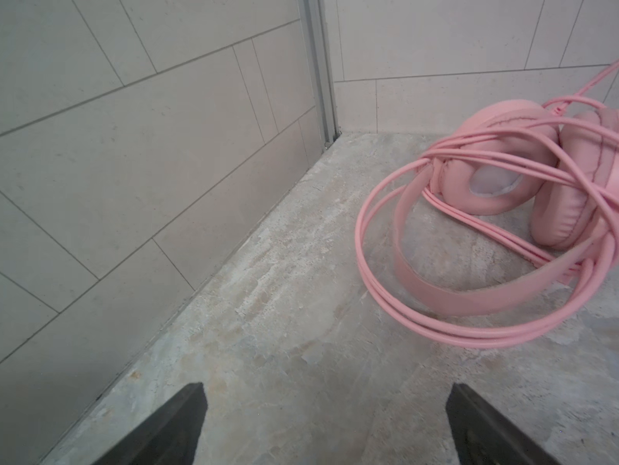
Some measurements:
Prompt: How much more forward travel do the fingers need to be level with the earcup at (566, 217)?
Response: Roughly 10.7 cm.

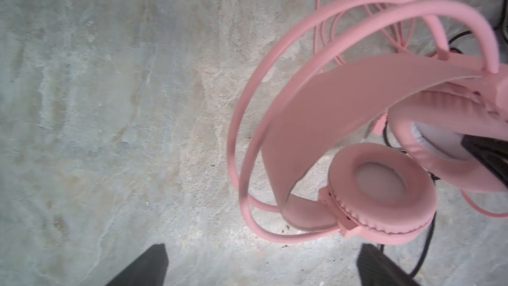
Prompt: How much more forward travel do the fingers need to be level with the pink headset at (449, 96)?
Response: Roughly 6.9 cm.

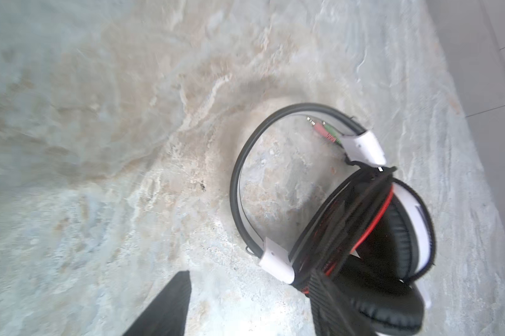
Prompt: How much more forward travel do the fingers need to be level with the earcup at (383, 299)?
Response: Roughly 4.4 cm.

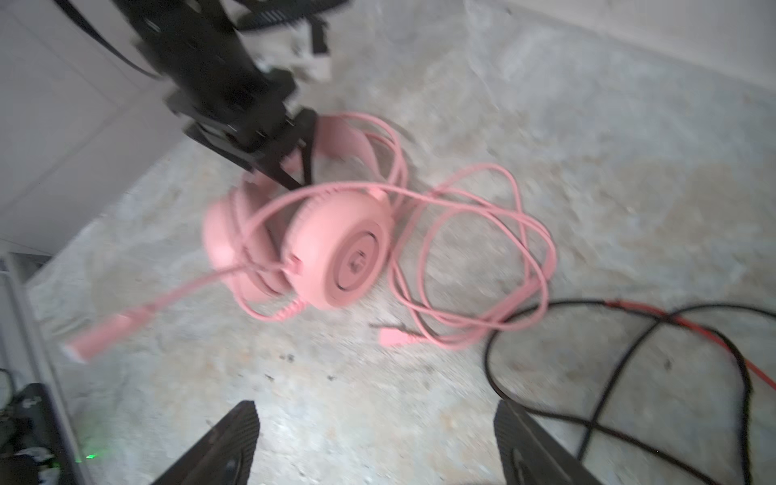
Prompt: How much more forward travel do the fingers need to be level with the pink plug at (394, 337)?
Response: Roughly 13.7 cm.

